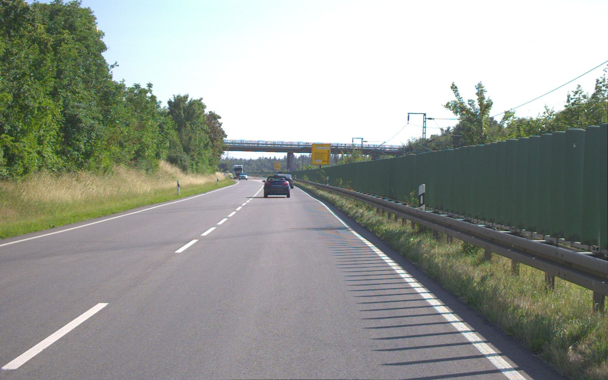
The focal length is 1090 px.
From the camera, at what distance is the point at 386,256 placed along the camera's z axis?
64.1 ft

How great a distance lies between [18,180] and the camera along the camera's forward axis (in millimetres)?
42032

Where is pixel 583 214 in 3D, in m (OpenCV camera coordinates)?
(2.99, 0.30, 11.54)

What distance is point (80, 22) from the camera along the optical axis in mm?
58967

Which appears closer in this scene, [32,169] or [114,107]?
[32,169]

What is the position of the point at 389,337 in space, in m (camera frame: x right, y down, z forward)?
(0.81, 1.38, 9.99)

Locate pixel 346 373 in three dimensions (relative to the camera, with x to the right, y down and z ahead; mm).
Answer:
(342, 1420, 8274)

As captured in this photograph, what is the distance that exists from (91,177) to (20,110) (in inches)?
541

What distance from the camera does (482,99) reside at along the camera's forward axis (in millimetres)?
32812

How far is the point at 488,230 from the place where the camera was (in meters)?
15.1

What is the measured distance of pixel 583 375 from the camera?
26.6 feet

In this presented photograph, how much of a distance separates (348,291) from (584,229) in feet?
11.4

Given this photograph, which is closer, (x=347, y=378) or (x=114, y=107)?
(x=347, y=378)

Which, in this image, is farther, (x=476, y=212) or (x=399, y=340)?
(x=476, y=212)

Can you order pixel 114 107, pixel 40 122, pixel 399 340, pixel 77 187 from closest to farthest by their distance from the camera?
pixel 399 340 < pixel 40 122 < pixel 77 187 < pixel 114 107

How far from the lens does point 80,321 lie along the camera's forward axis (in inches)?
429

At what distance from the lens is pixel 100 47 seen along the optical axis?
58.5 metres

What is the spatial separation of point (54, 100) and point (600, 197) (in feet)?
114

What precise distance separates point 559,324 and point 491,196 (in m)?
7.31

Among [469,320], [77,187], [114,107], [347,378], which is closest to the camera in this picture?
[347,378]

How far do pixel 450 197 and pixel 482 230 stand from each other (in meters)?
5.92

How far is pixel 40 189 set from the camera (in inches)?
1528

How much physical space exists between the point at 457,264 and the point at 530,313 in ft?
19.0
